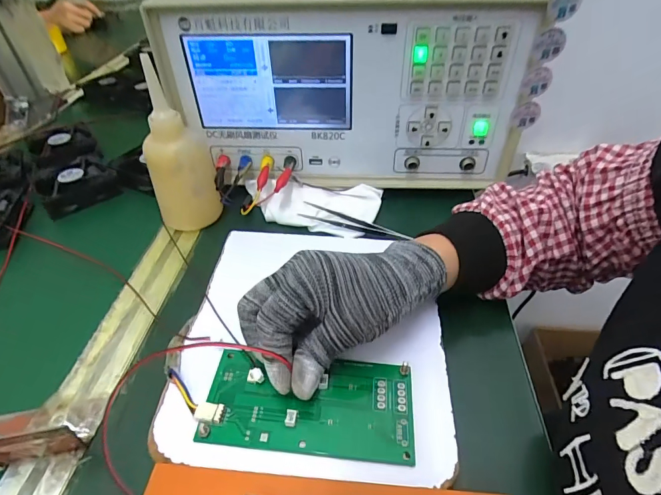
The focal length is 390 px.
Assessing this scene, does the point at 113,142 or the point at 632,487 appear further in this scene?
the point at 113,142

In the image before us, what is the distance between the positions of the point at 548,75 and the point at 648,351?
256 millimetres

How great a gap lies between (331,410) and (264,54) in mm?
309

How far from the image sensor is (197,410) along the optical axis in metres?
0.25

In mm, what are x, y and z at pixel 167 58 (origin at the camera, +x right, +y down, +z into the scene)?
(-152, -177, 366)

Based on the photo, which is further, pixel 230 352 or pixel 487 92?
pixel 487 92

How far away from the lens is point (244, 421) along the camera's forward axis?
0.25 m

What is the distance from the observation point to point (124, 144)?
72.7cm

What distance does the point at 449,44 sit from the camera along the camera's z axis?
13.49 inches

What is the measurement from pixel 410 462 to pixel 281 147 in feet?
1.05

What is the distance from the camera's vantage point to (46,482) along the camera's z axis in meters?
0.24

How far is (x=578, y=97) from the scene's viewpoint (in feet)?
1.68

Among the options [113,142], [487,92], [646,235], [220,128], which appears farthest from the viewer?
[113,142]

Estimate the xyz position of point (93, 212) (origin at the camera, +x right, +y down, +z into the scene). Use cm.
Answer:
(-27.2, -4.0, 45.1)

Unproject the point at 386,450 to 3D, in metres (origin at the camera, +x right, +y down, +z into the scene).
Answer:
(0.034, 0.123, 0.237)

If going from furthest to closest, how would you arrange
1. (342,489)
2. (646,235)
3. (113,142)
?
(113,142) > (646,235) > (342,489)

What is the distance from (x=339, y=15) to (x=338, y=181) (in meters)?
0.17

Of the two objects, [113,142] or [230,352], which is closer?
[230,352]

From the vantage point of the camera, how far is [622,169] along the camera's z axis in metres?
0.29

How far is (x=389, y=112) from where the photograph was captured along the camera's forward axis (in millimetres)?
453

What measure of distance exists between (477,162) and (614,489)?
12.56 inches

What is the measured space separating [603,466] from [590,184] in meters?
0.21

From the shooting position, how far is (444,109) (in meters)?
0.38
